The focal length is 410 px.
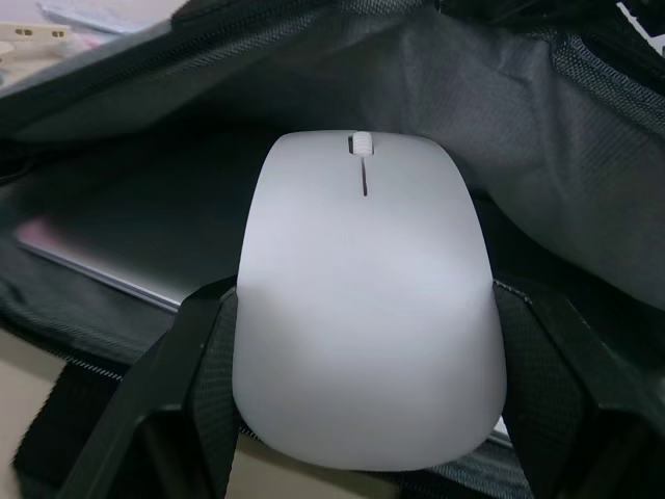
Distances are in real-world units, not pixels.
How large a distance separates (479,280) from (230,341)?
0.051 m

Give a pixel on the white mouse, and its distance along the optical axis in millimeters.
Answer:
(368,303), 76 millimeters

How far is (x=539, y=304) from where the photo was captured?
7.1 cm

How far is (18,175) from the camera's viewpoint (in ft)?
0.526

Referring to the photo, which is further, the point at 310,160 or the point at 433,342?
the point at 310,160

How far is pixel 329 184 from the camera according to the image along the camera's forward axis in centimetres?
9.6

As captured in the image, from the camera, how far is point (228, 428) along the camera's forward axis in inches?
2.87

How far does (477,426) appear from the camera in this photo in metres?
0.076

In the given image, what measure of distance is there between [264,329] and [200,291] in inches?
0.62

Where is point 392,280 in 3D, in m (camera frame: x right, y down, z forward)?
(0.012, 0.006, 0.078)

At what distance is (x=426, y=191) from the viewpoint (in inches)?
3.87

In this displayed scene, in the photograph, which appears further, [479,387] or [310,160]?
[310,160]

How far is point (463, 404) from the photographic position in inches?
2.96

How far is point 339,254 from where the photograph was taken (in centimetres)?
8.1

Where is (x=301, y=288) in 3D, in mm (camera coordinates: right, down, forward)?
(-6, 8, 79)

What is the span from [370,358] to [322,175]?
0.046 m

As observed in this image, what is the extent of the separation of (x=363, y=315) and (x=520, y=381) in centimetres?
3.1

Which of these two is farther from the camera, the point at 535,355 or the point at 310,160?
the point at 310,160
